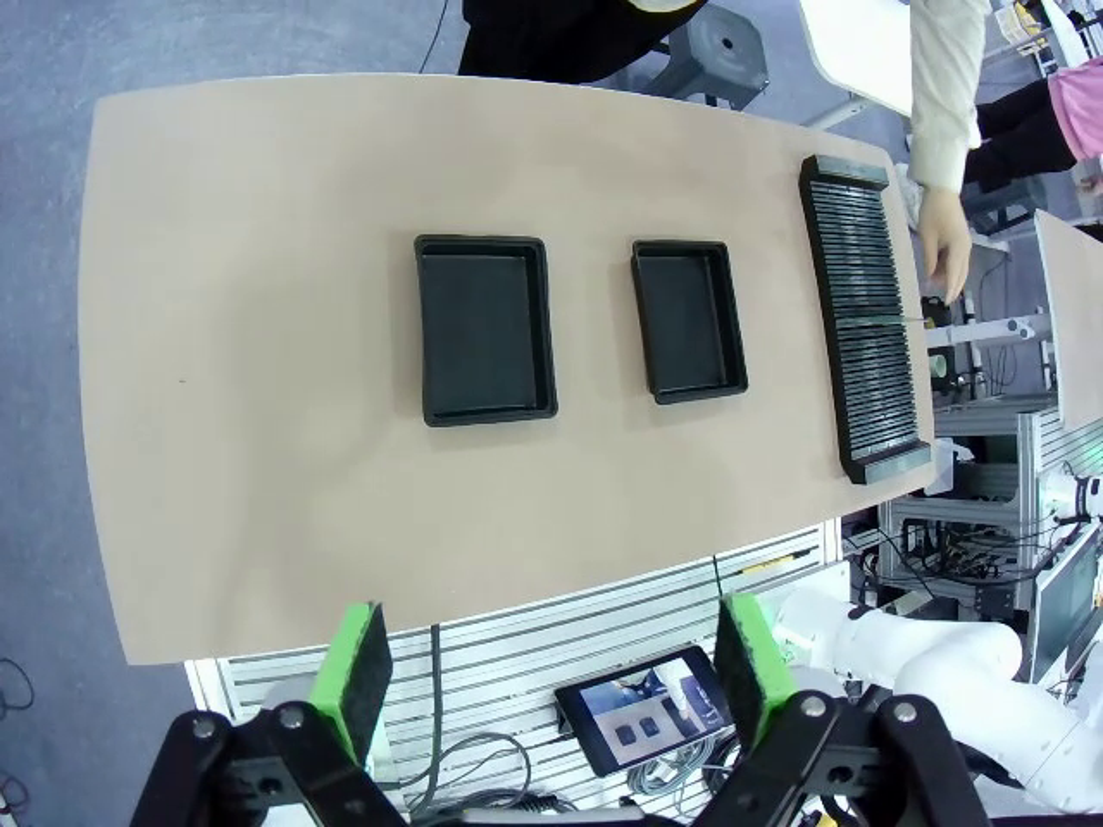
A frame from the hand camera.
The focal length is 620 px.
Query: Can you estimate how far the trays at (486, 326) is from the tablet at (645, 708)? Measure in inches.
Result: 22.0 inches
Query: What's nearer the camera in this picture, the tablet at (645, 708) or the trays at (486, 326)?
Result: It's the trays.
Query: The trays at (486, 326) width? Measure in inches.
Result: Around 5.1 inches, I'd say.
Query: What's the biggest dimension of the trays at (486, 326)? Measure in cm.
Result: Around 19.1 centimetres long.
